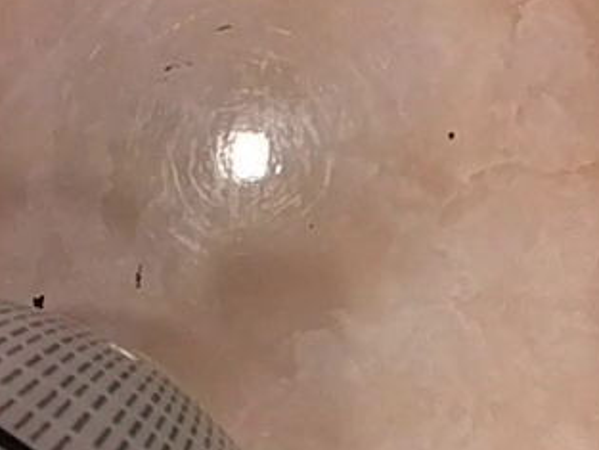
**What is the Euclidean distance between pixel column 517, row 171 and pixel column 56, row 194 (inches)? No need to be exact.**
Roughly 5 in.

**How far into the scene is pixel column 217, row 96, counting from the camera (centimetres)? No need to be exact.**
Approximately 18 cm.

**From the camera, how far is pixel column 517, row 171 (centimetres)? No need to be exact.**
I'd say 19 cm.

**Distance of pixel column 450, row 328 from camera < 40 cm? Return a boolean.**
True

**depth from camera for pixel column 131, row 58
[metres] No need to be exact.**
I'd estimate 0.18 m.

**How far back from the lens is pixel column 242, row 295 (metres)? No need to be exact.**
Close to 0.18 m.

